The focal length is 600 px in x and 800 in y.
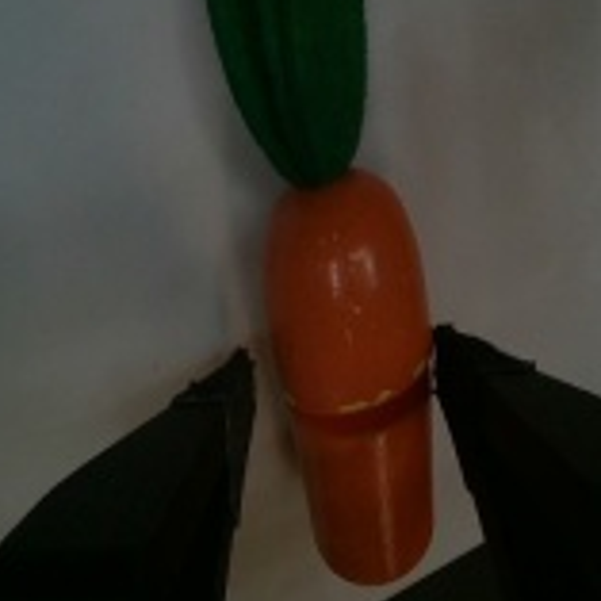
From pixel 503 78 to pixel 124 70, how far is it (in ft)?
0.306

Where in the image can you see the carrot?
[354,392]

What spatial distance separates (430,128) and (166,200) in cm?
6.7

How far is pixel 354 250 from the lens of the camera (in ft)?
0.402

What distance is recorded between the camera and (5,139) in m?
0.131

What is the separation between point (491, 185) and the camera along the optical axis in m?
0.161

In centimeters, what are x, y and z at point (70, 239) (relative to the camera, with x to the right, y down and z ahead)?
(-5.3, -1.1, 14.1)

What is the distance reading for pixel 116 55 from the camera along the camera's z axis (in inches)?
5.12

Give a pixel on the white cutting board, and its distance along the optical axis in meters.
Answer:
(36,86), 0.129 meters

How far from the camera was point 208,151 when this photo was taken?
141mm

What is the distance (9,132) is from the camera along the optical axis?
0.131 metres

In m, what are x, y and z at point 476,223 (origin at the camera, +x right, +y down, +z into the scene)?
(0.049, -0.016, 0.164)

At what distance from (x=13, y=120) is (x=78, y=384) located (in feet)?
0.165

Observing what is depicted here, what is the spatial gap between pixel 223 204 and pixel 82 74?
3.8 cm

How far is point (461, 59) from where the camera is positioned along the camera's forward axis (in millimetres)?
147

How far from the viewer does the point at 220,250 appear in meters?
0.149
